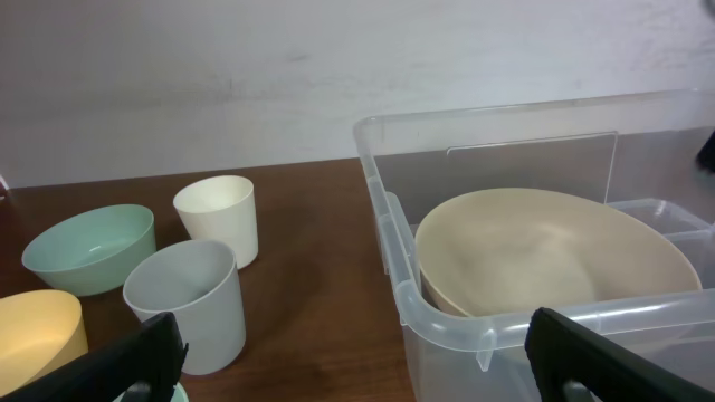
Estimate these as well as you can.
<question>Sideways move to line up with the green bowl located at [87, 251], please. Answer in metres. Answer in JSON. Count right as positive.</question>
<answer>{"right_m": -0.31}</answer>
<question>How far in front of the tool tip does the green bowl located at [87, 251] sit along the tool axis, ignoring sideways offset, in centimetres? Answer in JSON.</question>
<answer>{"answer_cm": 28}</answer>
